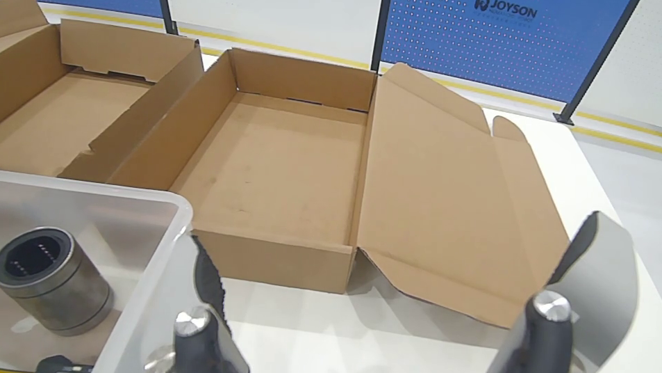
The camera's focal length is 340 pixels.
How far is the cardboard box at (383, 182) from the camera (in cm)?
38.9
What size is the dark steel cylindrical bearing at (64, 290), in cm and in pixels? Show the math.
True size ≈ 8.3 cm
Opposite edges: (13, 239), (98, 324)
Size in the image = √((98 - 13)² + (324 - 239)²) = 120 px
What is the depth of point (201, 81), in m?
0.40
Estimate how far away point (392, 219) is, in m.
0.30
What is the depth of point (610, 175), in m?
1.97
